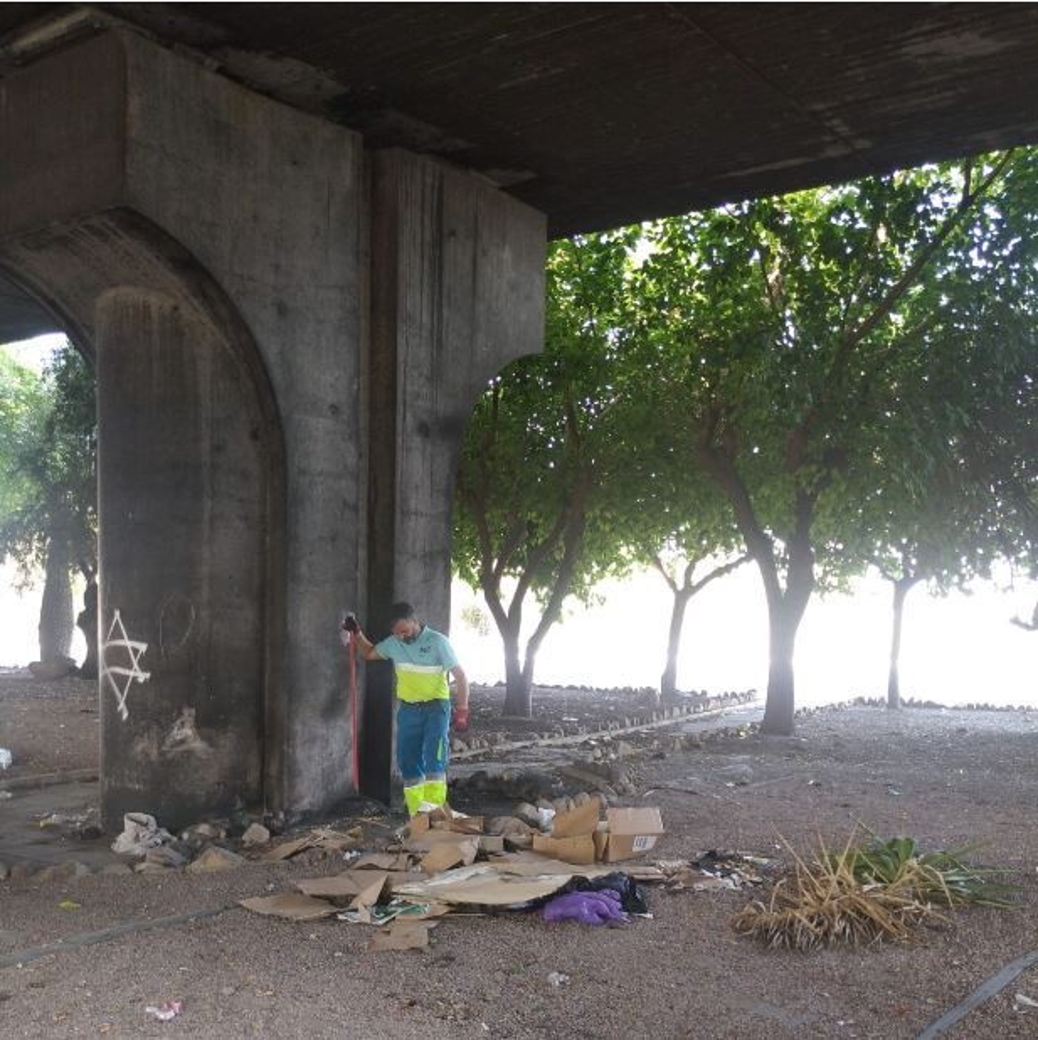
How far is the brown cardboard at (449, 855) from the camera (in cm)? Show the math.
Endpoints: (420, 861), (478, 849)
Actual size ≈ 38.3 cm
Apparent size = sqrt((478 - 420)^2 + (861 - 849)^2) = 59 px
Focal length ≈ 1130 px
Depth = focal length * actual size / apparent size = 1130 * 38.3 / 59 = 733.5 cm
